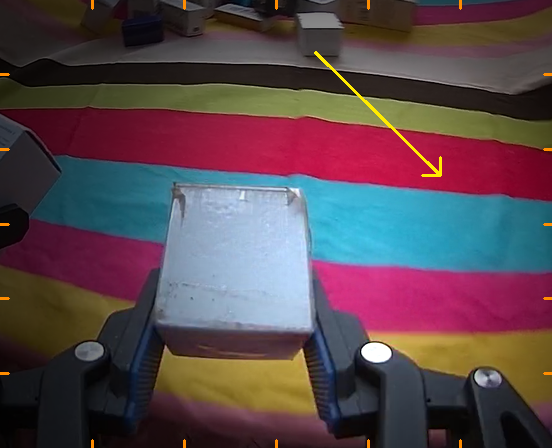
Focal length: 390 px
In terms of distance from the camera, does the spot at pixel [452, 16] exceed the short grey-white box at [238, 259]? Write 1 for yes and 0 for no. 1
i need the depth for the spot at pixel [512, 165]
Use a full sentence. From the lens, the spot at pixel [512, 165] is about 10.8 inches away.
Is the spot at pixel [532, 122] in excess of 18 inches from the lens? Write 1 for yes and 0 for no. 0
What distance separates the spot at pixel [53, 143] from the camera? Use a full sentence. As far as I can tell, the spot at pixel [53, 143] is 11.4 inches from the camera.
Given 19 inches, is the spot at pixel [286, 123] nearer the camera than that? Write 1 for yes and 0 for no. 1
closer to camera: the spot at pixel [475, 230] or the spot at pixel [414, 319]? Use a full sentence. Of the spot at pixel [475, 230] and the spot at pixel [414, 319], the lower depth value goes to the spot at pixel [414, 319].
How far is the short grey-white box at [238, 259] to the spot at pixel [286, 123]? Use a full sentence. A straight line from the short grey-white box at [238, 259] to the spot at pixel [286, 123] would be 8.7 inches long.
